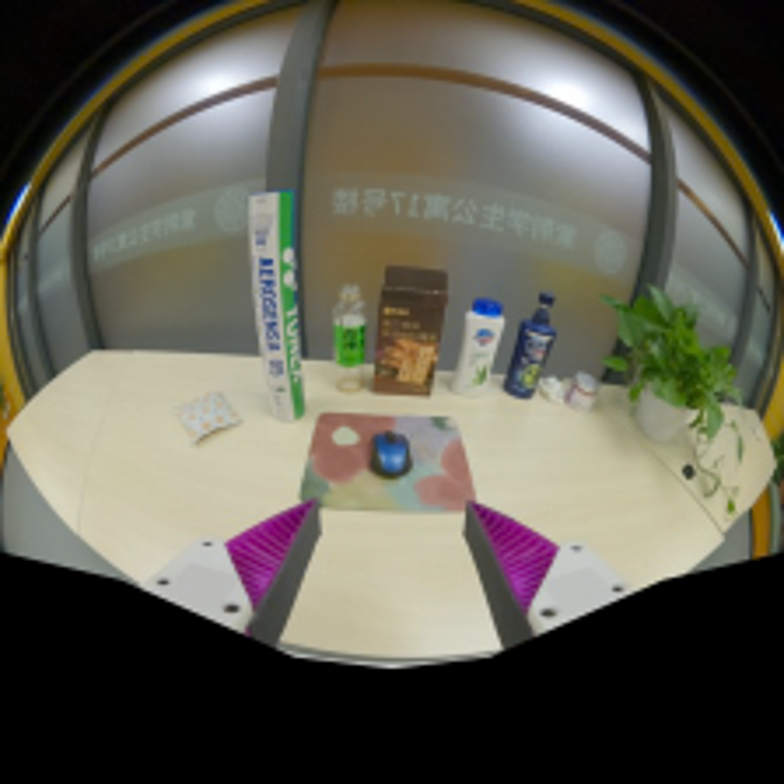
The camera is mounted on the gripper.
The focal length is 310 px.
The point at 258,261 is 11.3 inches above the table.
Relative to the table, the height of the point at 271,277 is 10.4 inches.
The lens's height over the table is 14.5 inches.
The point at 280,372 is 4.2 inches above the table.
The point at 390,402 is 0.0 inches above the table.
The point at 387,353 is 3.7 inches above the table.
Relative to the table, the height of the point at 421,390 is 0.6 inches.
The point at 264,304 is 8.7 inches above the table.
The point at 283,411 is 1.0 inches above the table.
